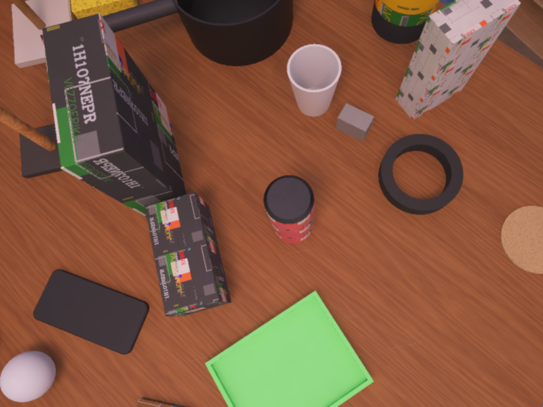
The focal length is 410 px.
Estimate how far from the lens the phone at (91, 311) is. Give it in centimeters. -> 54.5
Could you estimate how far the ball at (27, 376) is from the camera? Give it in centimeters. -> 48.8
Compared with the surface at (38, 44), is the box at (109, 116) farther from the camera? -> nope
